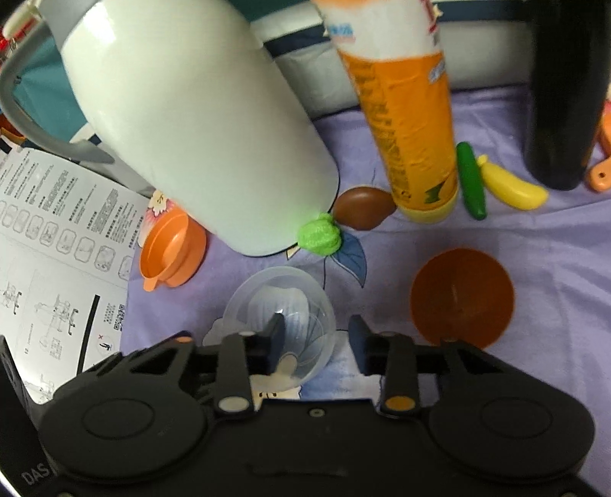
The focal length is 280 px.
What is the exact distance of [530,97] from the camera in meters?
0.14

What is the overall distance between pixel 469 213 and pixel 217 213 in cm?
20.4

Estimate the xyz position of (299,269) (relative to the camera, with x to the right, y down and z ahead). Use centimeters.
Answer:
(-1.4, 1.5, 24.8)

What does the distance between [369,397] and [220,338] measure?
0.15 meters

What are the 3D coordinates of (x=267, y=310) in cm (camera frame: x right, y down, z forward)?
(-4.2, 5.0, 24.1)

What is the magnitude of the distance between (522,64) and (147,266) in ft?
1.55

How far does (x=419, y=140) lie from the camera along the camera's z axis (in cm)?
14.1

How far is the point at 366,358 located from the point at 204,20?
0.633 feet

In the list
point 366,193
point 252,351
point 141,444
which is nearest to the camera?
point 141,444

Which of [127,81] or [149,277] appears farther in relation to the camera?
[149,277]

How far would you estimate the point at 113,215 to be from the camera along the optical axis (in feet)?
1.37

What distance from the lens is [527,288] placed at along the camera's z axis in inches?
6.24

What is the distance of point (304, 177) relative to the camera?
226mm

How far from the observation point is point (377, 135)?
0.504 ft

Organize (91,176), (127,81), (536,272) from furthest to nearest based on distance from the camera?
(91,176)
(536,272)
(127,81)

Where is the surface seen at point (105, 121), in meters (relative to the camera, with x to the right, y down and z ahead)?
(-0.136, -0.084, 0.131)

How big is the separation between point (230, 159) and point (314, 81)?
140mm

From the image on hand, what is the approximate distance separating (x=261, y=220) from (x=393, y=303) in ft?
0.41

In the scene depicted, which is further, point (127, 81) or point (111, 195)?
point (111, 195)

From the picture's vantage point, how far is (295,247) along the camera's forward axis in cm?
26.0

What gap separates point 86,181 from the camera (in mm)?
395

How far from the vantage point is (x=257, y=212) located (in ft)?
0.73

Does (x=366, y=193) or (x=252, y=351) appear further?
(x=366, y=193)
